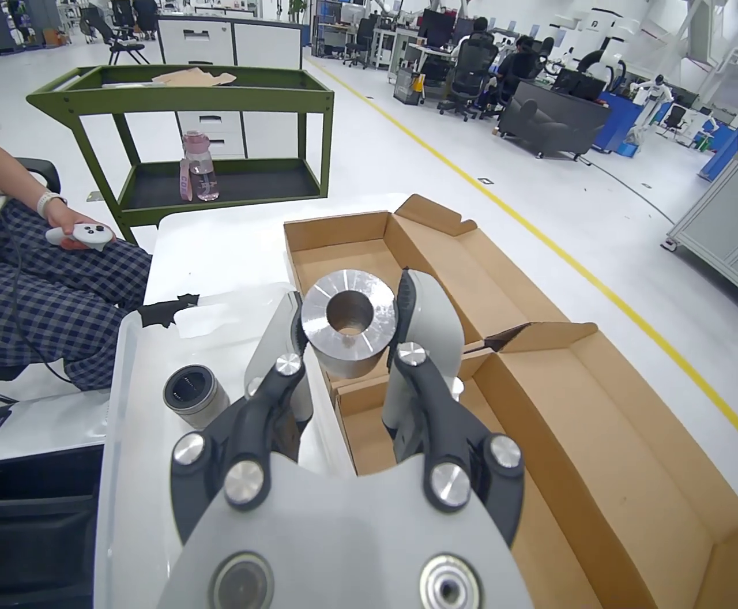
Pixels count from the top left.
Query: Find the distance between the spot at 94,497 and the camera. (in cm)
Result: Approximately 50.5cm
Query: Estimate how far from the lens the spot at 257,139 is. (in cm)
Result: Approximately 190.3cm
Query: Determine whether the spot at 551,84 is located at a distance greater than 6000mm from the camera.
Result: No
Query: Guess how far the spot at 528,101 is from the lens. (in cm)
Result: Approximately 300.0cm
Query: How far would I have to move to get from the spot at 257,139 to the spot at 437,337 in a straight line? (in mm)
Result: Approximately 2236mm
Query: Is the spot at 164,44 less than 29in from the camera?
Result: No
